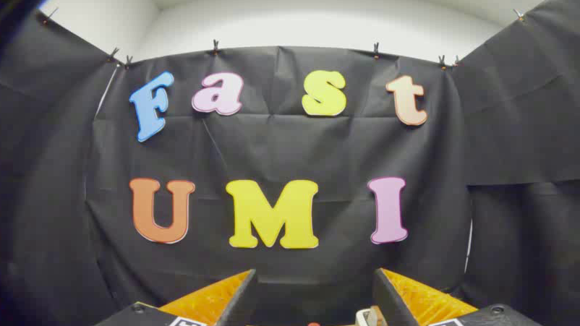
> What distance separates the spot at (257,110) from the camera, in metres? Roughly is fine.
Maybe 0.95 metres.
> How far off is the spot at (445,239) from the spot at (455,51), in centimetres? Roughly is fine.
I'd say 136 centimetres.
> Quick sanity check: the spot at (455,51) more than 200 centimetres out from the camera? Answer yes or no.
no
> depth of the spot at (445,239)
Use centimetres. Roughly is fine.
It's 78 centimetres away.
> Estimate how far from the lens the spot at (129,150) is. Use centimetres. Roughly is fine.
The spot at (129,150) sits about 89 centimetres away.
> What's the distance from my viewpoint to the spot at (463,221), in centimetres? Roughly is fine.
About 78 centimetres.
